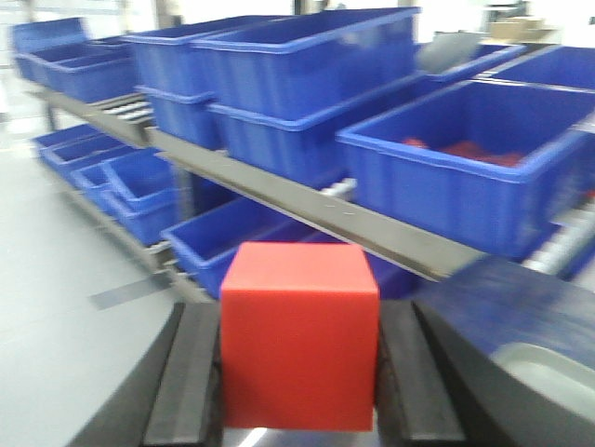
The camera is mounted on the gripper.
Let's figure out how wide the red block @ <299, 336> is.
about 3.5 cm
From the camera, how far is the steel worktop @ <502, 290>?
about 65.3 cm
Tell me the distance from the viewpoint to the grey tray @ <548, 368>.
about 46.2 cm
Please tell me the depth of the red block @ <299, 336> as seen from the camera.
about 10.2 cm
